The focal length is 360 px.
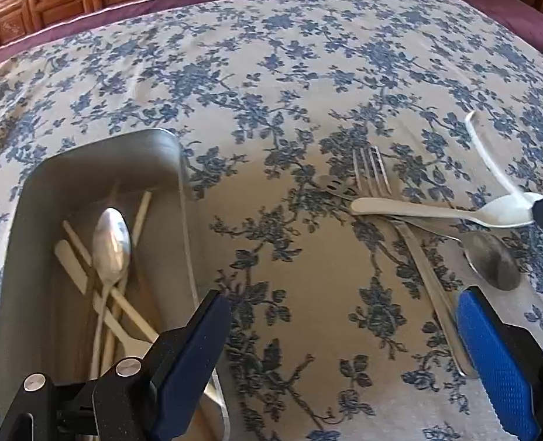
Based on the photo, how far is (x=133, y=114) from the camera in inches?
13.19

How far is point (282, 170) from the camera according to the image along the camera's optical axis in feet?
0.91

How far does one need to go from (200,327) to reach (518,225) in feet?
0.77

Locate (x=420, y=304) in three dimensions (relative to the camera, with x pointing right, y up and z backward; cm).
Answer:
(8.7, -5.2, -19.9)

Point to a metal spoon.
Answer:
[110,238]

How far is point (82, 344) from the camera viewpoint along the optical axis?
0.634ft

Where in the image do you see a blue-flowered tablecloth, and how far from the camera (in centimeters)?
(288, 83), 35.3 centimeters

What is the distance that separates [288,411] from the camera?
16.9 centimetres

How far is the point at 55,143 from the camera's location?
323 mm

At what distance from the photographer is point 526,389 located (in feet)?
0.19

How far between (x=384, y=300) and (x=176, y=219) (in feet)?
0.49

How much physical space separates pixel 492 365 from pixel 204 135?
286 millimetres

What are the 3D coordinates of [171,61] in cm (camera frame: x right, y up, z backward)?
(-13.4, 19.5, -41.2)

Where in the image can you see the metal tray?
(30, 212)

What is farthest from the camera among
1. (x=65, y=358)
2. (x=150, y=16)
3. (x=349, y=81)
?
(x=150, y=16)

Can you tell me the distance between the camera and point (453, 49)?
0.42 m

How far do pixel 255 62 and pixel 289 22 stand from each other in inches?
5.50

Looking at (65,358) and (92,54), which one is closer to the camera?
(65,358)

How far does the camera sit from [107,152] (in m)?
0.24

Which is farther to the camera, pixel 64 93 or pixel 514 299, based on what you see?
pixel 64 93
